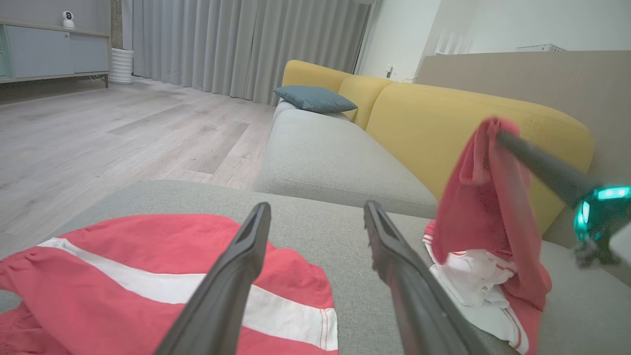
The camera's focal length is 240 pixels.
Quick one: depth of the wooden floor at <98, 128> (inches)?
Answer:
56.5 inches
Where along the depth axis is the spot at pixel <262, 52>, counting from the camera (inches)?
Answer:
129.9 inches
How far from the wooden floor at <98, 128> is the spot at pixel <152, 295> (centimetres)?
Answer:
177.6 centimetres
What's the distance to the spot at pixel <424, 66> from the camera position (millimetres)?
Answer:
1689 millimetres
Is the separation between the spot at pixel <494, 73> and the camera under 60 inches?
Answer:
Yep
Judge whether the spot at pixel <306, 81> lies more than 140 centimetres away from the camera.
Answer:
Yep
